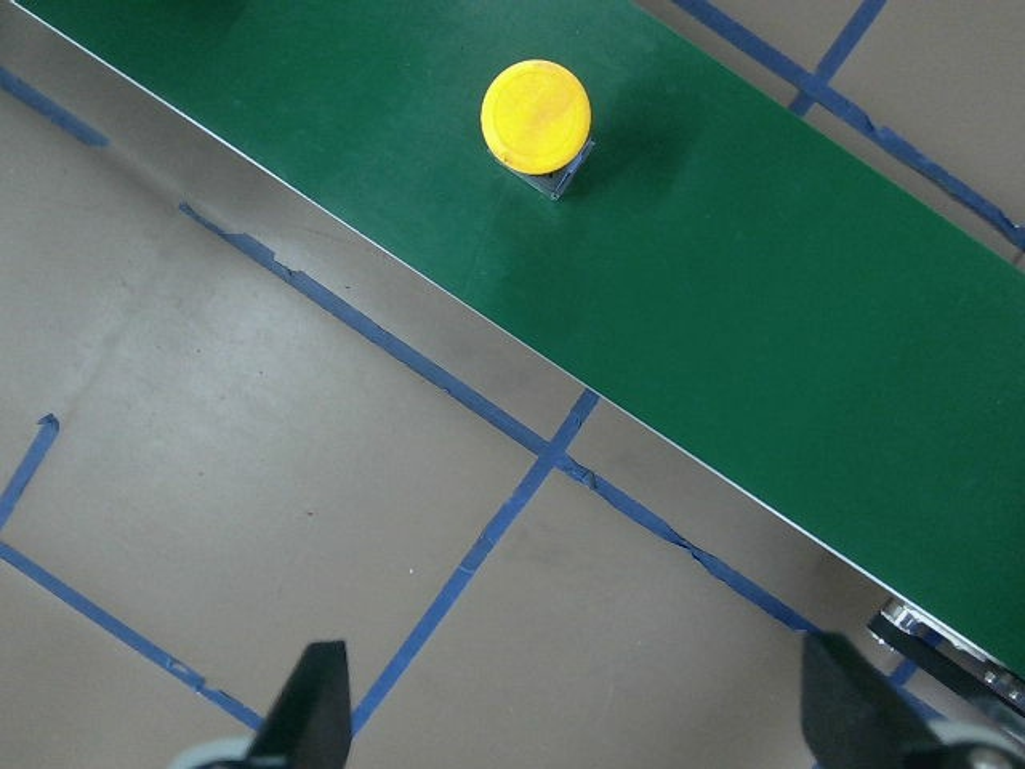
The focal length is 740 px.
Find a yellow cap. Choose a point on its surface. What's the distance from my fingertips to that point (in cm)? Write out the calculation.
Where the fingertips would meet: pixel (570, 652), depth: about 16.0 cm
Yellow cap: pixel (535, 111), depth: about 25.2 cm
Ahead = object depth - fingertip depth = 25.2 - 16.0 = 9.2 cm
Right of the fingertips: about -0.5 cm
Down from the fingertips: about -15.0 cm
Total distance = sqrt(ahead^2 + right^2 + down^2) = sqrt(9.2^2 + (-0.5)^2 + (-15.0)^2) = 17.6 cm
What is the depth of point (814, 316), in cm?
33.5
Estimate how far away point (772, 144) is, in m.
0.33
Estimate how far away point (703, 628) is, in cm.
43.2
